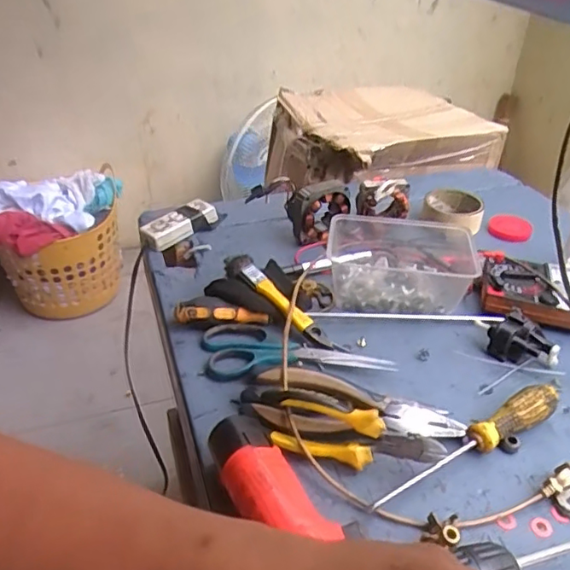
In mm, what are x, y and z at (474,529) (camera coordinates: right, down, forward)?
(147, 191, 434)

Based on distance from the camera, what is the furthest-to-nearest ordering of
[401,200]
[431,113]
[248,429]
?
[431,113]
[401,200]
[248,429]

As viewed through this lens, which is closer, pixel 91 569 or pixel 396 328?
pixel 91 569

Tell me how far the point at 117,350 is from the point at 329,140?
89.4 centimetres

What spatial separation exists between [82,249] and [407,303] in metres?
1.18

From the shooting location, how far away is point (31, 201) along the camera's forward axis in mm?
1587

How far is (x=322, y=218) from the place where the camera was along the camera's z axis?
79.1 centimetres

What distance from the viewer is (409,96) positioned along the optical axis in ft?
4.05

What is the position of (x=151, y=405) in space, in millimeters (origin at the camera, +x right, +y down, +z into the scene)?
(-352, 318, 1468)

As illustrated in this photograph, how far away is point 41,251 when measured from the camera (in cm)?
151.7

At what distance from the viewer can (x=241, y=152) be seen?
1.68 meters

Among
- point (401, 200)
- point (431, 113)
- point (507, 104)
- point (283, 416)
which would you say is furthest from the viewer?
point (507, 104)

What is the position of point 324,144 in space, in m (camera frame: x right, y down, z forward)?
(0.073, -0.259, 1.025)

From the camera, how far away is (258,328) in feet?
2.03

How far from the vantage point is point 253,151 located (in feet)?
5.50

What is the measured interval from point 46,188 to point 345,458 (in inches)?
57.15

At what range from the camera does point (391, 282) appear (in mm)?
693

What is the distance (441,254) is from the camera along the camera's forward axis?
0.74 m

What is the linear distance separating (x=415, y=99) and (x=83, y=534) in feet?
3.77

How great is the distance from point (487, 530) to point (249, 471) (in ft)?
0.63

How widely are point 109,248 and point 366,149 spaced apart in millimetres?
971

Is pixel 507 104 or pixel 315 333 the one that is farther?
pixel 507 104

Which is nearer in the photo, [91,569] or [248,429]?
[91,569]
